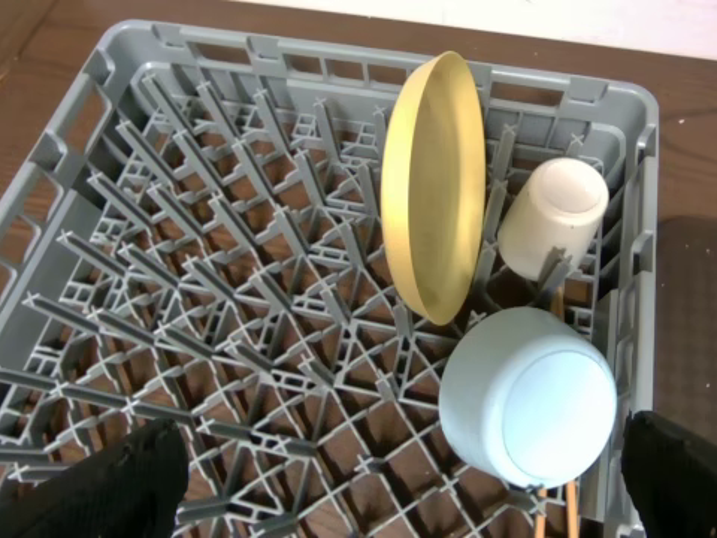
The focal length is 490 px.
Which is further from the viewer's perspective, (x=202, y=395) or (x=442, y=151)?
(x=202, y=395)

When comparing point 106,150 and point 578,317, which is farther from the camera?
point 106,150

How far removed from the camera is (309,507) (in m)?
0.37

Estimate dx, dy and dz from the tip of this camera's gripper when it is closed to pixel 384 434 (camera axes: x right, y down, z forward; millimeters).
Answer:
(14, 96, 286)

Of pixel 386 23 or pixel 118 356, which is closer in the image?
pixel 118 356

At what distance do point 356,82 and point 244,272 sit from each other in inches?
8.13

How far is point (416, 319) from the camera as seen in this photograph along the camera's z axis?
0.41m

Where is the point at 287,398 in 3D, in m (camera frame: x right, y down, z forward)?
(-0.057, 0.105, 0.400)

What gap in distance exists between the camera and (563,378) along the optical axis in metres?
0.28

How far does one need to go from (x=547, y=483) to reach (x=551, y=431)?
0.110ft

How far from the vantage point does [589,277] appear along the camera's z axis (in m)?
0.40

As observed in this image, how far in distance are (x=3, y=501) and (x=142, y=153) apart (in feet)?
0.99

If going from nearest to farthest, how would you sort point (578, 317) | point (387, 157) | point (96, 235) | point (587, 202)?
1. point (387, 157)
2. point (587, 202)
3. point (578, 317)
4. point (96, 235)

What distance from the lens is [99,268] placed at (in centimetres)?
45.2

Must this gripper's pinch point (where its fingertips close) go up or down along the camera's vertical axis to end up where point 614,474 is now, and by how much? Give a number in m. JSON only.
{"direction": "down", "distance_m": 0.100}

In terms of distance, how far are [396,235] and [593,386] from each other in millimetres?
153

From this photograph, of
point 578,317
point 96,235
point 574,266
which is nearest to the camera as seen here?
point 574,266

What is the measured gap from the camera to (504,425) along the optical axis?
278 mm

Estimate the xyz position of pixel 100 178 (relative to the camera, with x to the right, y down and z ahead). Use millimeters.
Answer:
(-223, -79, 438)

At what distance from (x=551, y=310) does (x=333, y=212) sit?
21.4 cm

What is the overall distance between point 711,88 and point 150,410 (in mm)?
622

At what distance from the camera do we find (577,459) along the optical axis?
0.938 feet

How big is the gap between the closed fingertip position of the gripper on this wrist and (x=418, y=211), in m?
0.27

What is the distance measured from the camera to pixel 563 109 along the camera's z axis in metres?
0.41

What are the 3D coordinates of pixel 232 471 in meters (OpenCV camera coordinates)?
(-0.097, 0.157, 0.384)

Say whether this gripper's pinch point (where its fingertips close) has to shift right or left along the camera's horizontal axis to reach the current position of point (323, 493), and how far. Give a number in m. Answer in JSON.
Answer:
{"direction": "left", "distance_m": 0.033}

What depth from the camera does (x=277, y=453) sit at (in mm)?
379
